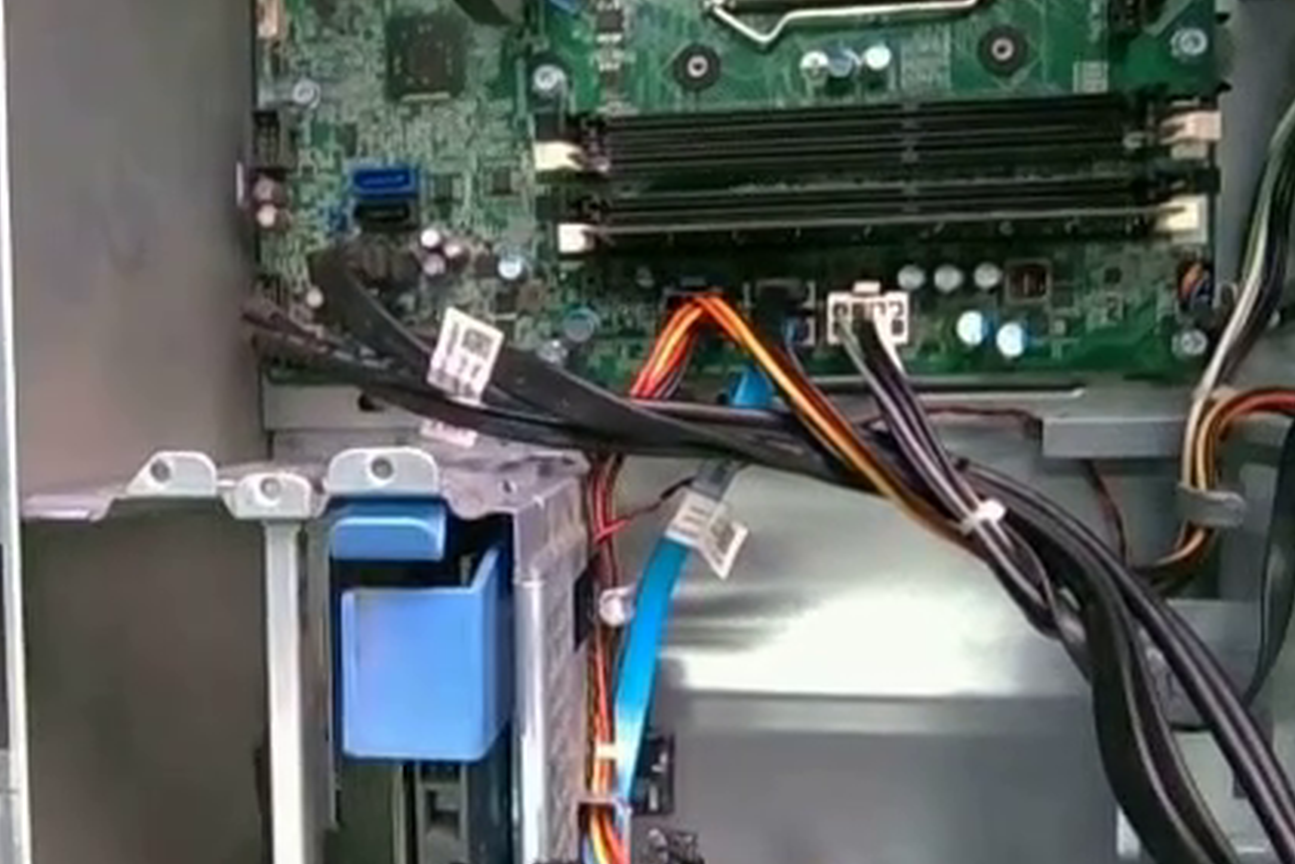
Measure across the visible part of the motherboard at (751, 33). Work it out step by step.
True size: about 24.4 cm
Opposite edges: (256, 33), (1219, 33)
Size in the image = 1219 - 256 = 963 px
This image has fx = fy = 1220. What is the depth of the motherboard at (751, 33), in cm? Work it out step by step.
Depth = focal length * true size / size in the image = 1220 * 24.4 / 963 = 30.9 cm
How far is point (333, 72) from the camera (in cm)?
33.0
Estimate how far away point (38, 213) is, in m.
0.236
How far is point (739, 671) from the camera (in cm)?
33.5
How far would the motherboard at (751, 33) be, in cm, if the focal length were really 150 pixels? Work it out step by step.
Depth = focal length * true size / size in the image = 150 * 24.4 / 963 = 3.8 cm
